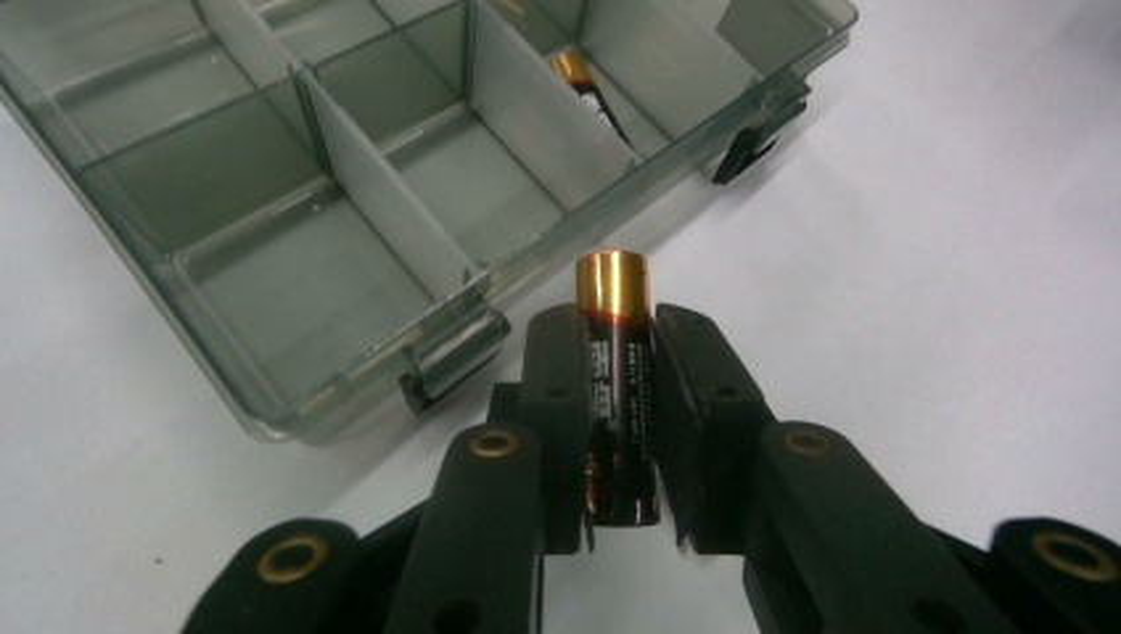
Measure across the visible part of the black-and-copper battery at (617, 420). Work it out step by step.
True size ≈ 4.4 cm
Edge pixels: (611, 251), (622, 523)
Apparent size = √((622 - 611)² + (523 - 251)²) = 272 px
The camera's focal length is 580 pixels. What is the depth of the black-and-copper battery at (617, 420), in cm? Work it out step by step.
Distance = focal length · true size / apparent size = 580 · 4.4 / 272 = 9.4 cm
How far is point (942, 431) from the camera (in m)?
0.175
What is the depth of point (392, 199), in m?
0.130
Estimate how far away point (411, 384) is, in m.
0.121
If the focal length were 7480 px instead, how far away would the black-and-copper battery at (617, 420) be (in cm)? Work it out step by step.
Distance = focal length · true size / apparent size = 7480 · 4.4 / 272 = 121.0 cm
